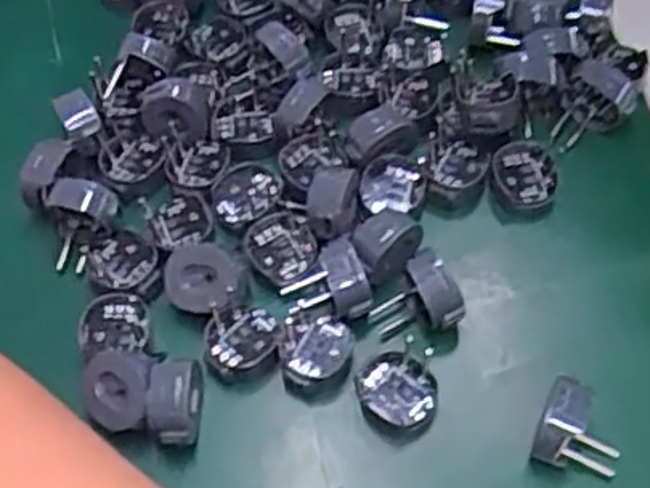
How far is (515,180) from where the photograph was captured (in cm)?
37.5

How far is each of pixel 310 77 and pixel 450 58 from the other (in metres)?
0.065

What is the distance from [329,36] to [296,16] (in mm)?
19

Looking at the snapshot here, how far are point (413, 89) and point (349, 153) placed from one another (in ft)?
0.150

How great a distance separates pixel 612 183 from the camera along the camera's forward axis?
38.0 cm

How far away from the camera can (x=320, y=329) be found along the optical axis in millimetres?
346

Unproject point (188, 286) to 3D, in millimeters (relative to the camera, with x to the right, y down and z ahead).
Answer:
(-50, 16, 352)

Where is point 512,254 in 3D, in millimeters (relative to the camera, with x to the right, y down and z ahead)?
(74, 4, 369)

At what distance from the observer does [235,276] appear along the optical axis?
352 millimetres

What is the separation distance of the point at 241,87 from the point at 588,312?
16.9 centimetres

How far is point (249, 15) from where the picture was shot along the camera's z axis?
426mm

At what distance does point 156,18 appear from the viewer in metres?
0.426

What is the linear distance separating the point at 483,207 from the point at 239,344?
0.111 metres

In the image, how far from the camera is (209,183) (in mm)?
380

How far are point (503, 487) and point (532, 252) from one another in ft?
0.309

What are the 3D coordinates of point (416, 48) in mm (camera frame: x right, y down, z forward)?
(40, -86, 412)

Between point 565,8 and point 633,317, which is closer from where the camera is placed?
point 633,317

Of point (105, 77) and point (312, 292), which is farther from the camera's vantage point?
point (105, 77)

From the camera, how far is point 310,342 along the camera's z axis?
1.128 ft

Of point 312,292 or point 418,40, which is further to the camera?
point 418,40

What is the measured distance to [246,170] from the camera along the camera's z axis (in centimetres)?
38.1
